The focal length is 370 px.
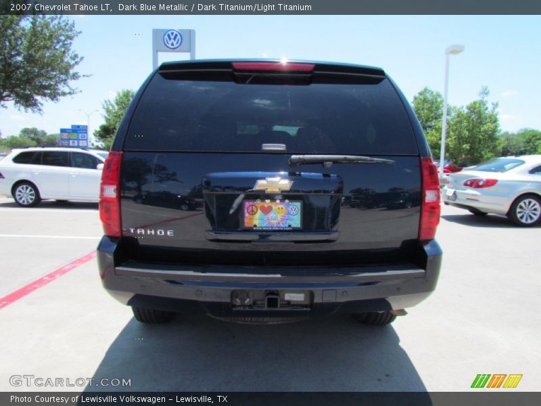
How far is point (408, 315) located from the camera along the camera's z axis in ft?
11.8

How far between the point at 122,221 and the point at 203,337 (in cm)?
133

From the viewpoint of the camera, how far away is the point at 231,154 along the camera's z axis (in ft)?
7.29

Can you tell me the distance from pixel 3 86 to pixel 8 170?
29.8 ft

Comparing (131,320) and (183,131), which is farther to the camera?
(131,320)

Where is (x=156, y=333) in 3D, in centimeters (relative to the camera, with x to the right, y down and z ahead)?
(-97, 112, 312)

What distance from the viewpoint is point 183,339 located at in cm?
304

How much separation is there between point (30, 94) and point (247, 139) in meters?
20.1

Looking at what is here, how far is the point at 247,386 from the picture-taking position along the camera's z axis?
2.45 metres

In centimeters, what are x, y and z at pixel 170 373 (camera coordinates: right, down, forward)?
(-70, 120, 259)

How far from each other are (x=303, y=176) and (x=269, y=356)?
1489 mm

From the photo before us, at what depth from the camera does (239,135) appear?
2283mm

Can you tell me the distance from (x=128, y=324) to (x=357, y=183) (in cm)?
241

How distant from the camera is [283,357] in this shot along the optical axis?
281 centimetres

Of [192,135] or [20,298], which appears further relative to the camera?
[20,298]

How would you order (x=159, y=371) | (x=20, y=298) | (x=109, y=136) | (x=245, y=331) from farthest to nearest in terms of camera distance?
(x=109, y=136) → (x=20, y=298) → (x=245, y=331) → (x=159, y=371)

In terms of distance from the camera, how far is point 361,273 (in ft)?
7.20

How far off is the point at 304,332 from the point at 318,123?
1838 millimetres

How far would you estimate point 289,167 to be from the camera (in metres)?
2.21

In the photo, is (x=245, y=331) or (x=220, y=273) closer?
(x=220, y=273)

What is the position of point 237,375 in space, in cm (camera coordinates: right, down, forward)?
(-23, 121, 257)

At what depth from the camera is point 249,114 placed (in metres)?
2.38

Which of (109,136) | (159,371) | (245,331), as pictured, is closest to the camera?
(159,371)
